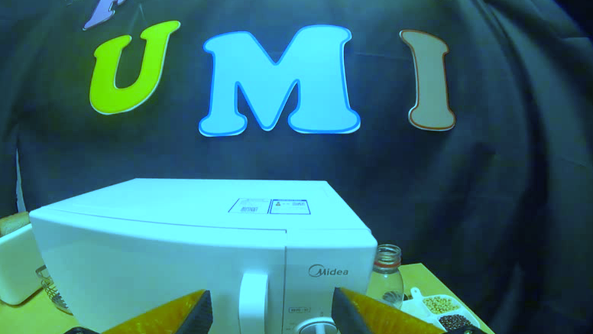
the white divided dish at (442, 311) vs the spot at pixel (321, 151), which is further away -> The spot at pixel (321, 151) lies farther out.
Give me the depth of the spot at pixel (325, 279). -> It's 17.0 cm away.
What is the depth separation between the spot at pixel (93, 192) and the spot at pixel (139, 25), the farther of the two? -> Roughly 23.5 cm.
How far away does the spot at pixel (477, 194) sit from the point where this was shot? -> It's 49.7 cm away.
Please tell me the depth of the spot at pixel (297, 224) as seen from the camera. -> The spot at pixel (297, 224) sits about 20.2 cm away.
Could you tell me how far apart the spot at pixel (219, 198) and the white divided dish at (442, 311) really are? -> About 43.0 cm, straight-line.
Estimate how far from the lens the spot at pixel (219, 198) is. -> Roughly 29.0 cm.
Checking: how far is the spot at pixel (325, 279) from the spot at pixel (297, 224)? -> Best guess: 5.7 cm.
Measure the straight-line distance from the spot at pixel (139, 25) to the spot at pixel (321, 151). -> Estimated: 69.5 cm.
